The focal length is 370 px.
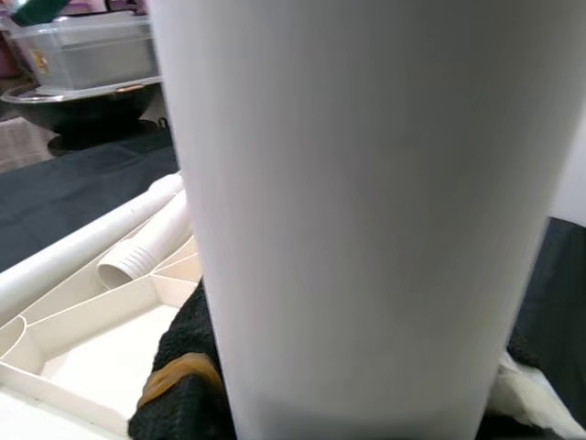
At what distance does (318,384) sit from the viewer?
6.5 cm

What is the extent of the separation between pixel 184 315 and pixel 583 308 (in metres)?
0.360

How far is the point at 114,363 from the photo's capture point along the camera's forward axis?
10.26 inches

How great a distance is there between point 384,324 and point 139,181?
566 mm

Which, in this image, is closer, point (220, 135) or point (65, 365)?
point (220, 135)

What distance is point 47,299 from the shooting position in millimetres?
297

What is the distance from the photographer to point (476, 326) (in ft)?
0.204

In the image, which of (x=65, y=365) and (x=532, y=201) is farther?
(x=65, y=365)

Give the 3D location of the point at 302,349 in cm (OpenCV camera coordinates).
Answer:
(0.2, 2.3, 6.2)

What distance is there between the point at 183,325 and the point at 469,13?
0.068 m

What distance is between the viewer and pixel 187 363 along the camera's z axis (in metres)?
0.070

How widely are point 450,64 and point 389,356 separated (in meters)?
0.046

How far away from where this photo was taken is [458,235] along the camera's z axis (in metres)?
0.053

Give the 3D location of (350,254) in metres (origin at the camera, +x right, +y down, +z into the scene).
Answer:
(0.008, 0.006, 0.054)

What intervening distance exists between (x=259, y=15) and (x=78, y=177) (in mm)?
641

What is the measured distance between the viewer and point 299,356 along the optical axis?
63 mm

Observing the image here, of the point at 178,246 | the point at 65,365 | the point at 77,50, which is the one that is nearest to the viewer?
the point at 65,365

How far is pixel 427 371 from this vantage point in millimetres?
64

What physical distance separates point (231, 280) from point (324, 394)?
0.027m

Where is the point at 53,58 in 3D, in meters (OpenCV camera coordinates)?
(-0.467, -0.307, 0.717)

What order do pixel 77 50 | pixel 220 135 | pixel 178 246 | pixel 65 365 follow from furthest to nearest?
1. pixel 77 50
2. pixel 178 246
3. pixel 65 365
4. pixel 220 135

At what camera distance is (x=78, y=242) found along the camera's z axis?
34.2 centimetres
